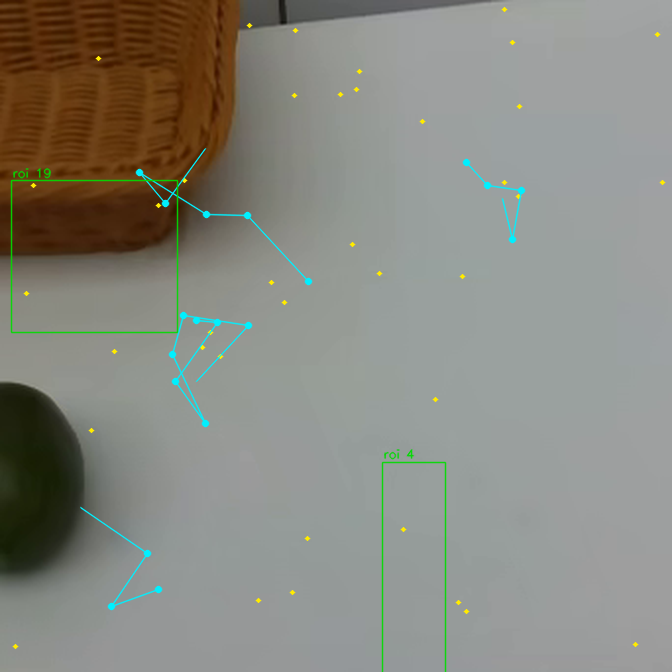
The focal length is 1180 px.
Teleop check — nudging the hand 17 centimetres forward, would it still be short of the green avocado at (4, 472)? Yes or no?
yes
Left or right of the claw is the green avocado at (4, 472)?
left
